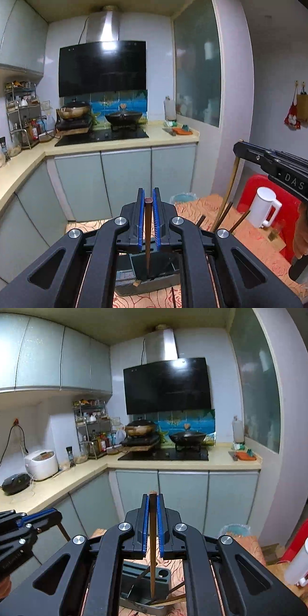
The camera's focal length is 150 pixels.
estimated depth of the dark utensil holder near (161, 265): 23.1 cm
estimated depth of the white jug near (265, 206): 58.5 cm
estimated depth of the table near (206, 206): 55.4 cm
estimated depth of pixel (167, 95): 150.8 cm
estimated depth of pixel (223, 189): 105.5 cm
